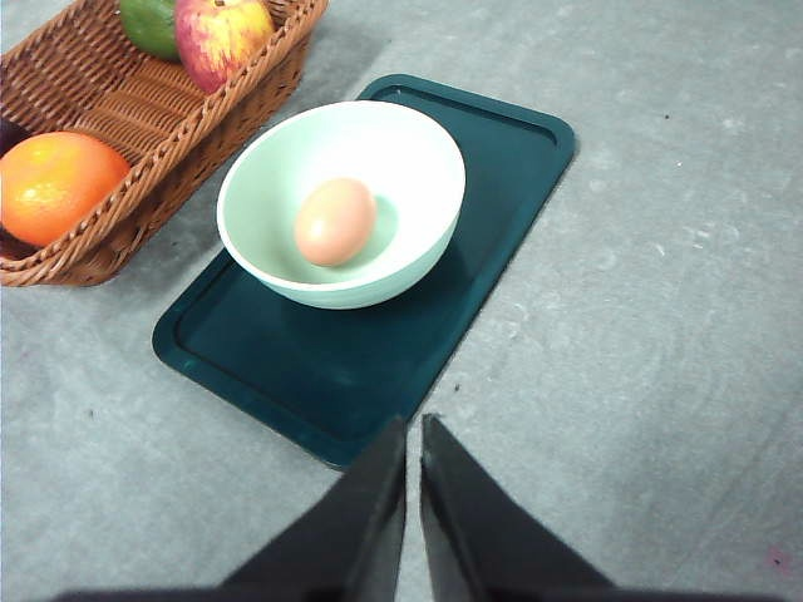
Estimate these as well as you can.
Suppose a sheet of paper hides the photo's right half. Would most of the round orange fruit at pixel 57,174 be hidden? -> No
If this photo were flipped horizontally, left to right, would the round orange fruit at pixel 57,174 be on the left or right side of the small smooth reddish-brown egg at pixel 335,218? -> Right
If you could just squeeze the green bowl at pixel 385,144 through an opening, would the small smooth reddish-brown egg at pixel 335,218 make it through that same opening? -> Yes
